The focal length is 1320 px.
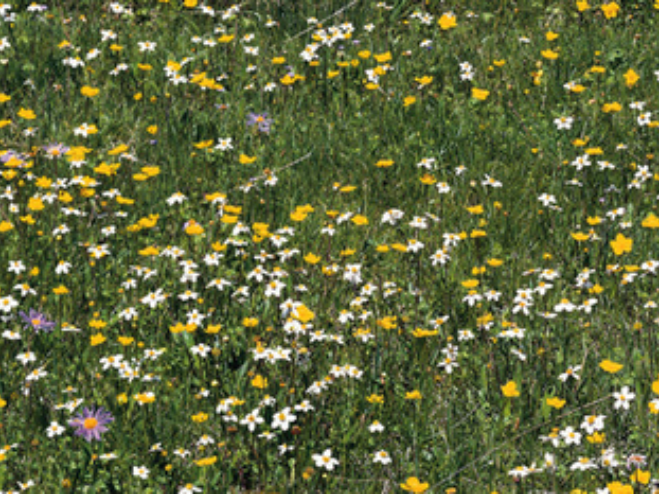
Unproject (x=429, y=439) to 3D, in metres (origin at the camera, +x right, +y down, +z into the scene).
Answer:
(0.30, 0.58, 3.92)

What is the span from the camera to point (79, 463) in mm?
3802

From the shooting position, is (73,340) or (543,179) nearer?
(73,340)

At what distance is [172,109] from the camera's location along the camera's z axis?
19.7 feet

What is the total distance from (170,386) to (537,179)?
205 centimetres

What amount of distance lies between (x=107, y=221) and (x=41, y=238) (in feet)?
0.97

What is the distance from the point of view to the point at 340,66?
6.43m

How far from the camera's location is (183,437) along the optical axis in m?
3.93

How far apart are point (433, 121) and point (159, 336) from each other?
202cm

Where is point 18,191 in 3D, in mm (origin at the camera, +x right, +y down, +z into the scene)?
(-1241, -220, 5322)

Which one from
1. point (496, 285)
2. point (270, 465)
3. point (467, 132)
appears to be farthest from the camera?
point (467, 132)

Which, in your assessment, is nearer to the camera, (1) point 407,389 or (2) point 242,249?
(1) point 407,389

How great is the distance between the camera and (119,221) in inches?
206

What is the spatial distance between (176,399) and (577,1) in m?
3.98

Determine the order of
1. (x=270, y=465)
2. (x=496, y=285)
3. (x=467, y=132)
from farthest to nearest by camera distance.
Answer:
(x=467, y=132), (x=496, y=285), (x=270, y=465)

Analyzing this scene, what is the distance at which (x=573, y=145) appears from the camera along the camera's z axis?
18.5 feet

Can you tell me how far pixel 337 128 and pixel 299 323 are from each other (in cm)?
187

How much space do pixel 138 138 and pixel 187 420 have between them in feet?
7.07

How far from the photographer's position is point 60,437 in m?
3.95

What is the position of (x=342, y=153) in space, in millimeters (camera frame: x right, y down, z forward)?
(56, -404, 5704)

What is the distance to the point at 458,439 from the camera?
3.92m

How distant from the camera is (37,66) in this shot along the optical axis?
21.4ft
